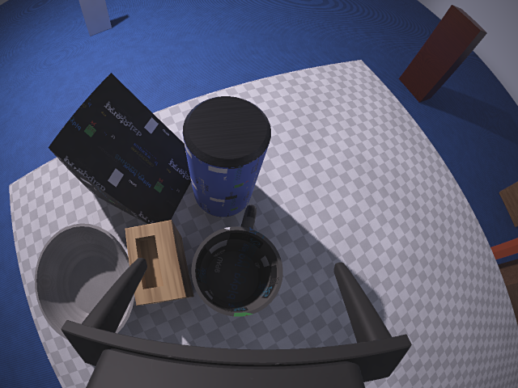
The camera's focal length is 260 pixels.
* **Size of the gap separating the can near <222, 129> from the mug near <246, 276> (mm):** 9
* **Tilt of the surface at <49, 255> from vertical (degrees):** 27
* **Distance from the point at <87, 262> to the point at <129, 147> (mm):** 135
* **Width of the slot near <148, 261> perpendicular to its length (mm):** 18
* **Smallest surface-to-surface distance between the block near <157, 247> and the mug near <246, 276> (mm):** 9
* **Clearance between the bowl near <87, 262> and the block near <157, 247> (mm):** 6
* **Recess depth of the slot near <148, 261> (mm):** 12
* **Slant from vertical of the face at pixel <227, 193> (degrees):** 0
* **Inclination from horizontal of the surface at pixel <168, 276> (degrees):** 0
